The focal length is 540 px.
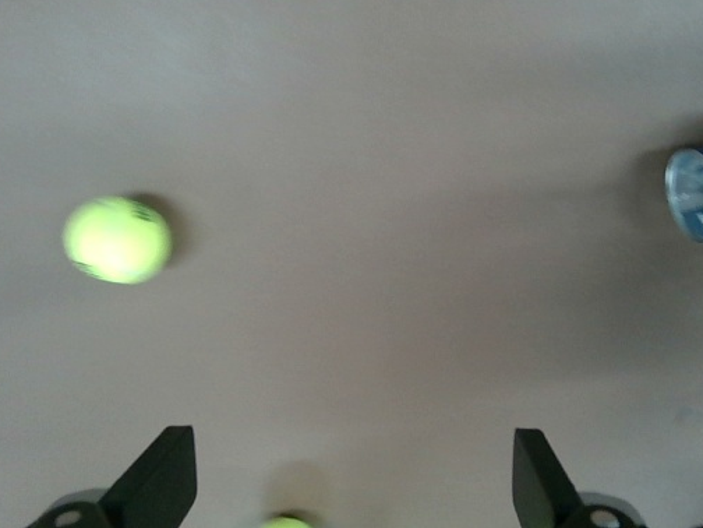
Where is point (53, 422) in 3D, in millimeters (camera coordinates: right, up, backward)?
(-292, -155, -551)

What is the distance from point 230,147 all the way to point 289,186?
56 mm

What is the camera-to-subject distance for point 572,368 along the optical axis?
502mm

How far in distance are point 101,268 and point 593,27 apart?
1.373 feet

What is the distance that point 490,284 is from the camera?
47.5 cm

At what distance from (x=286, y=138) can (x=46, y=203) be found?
212mm

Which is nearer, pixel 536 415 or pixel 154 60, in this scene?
pixel 154 60

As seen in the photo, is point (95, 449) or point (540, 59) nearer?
point (540, 59)

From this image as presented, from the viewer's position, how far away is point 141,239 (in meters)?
0.42

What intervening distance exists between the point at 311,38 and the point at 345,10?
0.03 meters

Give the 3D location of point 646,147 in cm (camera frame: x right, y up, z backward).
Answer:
(24.2, 9.6, -42.5)

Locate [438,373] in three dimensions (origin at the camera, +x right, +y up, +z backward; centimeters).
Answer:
(8.3, -10.4, -51.0)

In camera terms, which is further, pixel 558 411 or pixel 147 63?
pixel 558 411

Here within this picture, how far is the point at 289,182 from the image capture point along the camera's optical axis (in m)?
0.45

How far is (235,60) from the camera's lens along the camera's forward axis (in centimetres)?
41.9

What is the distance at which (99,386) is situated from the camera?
53.3cm

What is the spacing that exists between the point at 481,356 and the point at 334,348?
138 millimetres

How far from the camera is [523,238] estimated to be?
18.01 inches

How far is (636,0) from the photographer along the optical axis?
1.269 feet

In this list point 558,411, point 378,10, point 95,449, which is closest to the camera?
point 378,10

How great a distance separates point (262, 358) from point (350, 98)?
249mm

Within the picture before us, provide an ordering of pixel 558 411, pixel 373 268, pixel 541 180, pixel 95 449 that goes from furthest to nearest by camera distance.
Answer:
1. pixel 95 449
2. pixel 558 411
3. pixel 373 268
4. pixel 541 180

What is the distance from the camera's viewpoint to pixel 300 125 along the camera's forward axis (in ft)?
1.42
